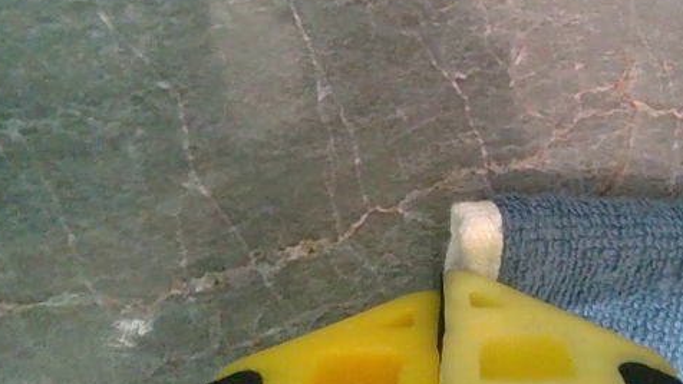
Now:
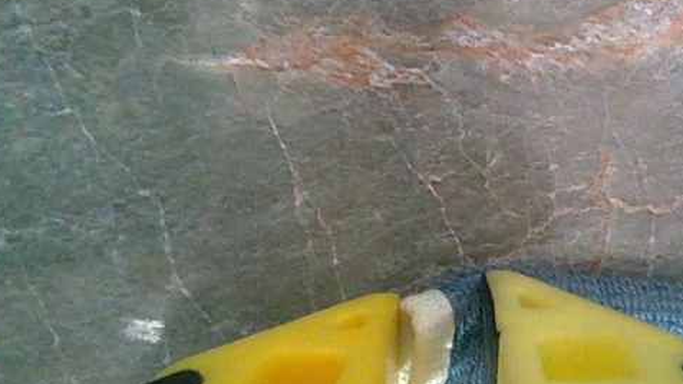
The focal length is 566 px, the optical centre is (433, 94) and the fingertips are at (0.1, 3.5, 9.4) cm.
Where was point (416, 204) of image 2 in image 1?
[440, 102]
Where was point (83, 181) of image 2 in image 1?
[101, 71]
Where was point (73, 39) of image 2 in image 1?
out of view
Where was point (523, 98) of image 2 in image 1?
out of view
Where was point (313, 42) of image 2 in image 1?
out of view
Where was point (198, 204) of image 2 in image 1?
[218, 98]
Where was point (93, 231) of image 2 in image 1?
[111, 124]
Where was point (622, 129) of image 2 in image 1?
[647, 29]
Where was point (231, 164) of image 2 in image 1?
[253, 56]
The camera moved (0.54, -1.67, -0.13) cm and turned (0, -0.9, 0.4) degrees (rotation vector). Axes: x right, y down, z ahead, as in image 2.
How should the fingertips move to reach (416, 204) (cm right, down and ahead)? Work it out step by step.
In image 1: (440, 102)
Lens distortion: small
With the camera's turn undone = (440, 102) rotated by (0, 0.9, -0.4) degrees = (449, 102)
Parallax in y = 102 - 204 = -102 px
Pixels from centre = 102 - 94 = 8 px
Depth = (focal length · move down - pixels from centre · move ahead) / parallax = (566 · (-1.67) - 8 · (-0.13)) / (-102) = (-945.22 - (-1.04)) / (-102) = -944.18 / (-102) = 9.3 cm
Right of the camera = (x - centre x) · depth / focal length = (416 - 433) · 9.3 / 566 = -0.3 cm
Down from the camera = (y - centre y) · depth / focal length = (204 - 94) · 9.3 / 566 = 1.8 cm
Offset = (right, down, depth) - fingertips = (-0.3, 1.8, 9.3) - (0.1, 3.5, 9.4) = (-0.4, -1.7, -0.1) cm
If I closed now, would that point be between the fingertips? maybe
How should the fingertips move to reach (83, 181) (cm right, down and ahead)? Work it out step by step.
In image 1: (101, 71)
Lens distortion: small
With the camera's turn undone = (101, 71) rotated by (0, 0.9, -0.4) degrees = (113, 73)
Parallax in y = 73 - 181 = -108 px
Pixels from centre = 73 - 94 = -21 px
Depth = (focal length · move down - pixels from centre · move ahead) / parallax = (566 · (-1.67) - (-21) · (-0.13)) / (-108) = (-945.22 - 2.73) / (-108) = -947.95 / (-108) = 8.8 cm
Right of the camera = (x - centre x) · depth / focal length = (83 - 433) · 8.8 / 566 = -5.4 cm
Down from the camera = (y - centre y) · depth / focal length = (181 - 94) · 8.8 / 566 = 1.4 cm
Offset = (right, down, depth) - fingertips = (-5.4, 1.4, 8.8) - (0.1, 3.5, 9.4) = (-5.5, -2.1, -0.6) cm
If I closed now, would that point be between the fingertips? no
